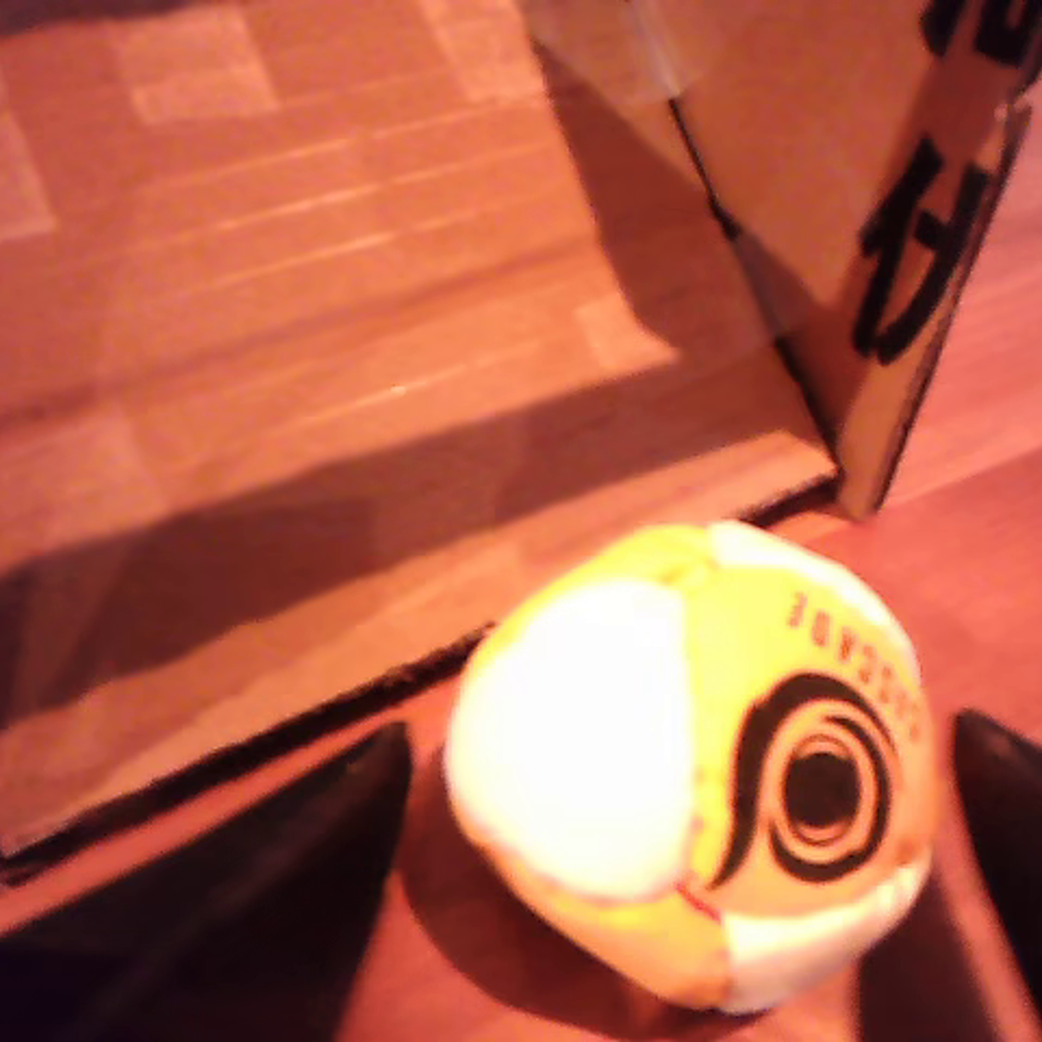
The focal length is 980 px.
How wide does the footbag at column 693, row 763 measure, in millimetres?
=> Maybe 60 mm.
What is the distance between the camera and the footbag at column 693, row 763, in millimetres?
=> Close to 105 mm.
